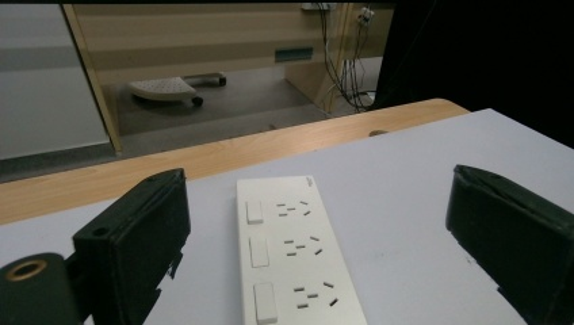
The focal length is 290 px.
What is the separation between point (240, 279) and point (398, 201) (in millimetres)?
208

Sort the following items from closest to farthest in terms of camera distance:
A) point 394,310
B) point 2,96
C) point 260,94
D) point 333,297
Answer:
point 333,297 → point 394,310 → point 2,96 → point 260,94

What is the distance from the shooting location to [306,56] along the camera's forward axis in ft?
4.960

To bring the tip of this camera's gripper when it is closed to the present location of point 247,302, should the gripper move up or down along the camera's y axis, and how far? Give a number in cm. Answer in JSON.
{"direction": "down", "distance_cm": 9.4}

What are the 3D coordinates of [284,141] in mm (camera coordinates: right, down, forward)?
(-4, -33, 462)

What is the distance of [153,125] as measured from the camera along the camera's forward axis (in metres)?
1.585

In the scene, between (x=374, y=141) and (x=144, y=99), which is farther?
(x=144, y=99)

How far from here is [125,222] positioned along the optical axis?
63mm

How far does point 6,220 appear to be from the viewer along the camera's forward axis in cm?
30.5

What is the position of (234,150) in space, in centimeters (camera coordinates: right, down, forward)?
(-7.7, -1.7, 43.3)

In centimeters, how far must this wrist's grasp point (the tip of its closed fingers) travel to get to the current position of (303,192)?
19.5

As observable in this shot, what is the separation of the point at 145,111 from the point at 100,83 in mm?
495

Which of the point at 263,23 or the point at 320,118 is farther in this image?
the point at 320,118

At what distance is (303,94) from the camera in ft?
6.602

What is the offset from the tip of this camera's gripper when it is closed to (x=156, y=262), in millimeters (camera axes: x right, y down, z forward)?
(-42, 17, -41)

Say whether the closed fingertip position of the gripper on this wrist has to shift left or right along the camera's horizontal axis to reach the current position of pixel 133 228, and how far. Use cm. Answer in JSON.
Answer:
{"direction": "left", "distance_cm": 4.3}

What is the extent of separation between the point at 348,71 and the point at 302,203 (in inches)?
59.92

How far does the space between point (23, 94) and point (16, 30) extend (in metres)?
0.226

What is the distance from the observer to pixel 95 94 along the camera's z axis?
3.899ft

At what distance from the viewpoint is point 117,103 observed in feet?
5.707

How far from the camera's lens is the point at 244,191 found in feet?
0.991

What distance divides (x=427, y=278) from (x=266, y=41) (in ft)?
4.332

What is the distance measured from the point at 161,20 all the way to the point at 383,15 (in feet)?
3.540

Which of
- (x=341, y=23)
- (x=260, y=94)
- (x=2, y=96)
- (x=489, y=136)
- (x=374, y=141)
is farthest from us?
(x=260, y=94)

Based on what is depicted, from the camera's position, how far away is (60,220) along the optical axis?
28.7cm

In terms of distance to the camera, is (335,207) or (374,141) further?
(374,141)

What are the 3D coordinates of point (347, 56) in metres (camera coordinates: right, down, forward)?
(0.325, -0.579, 1.595)
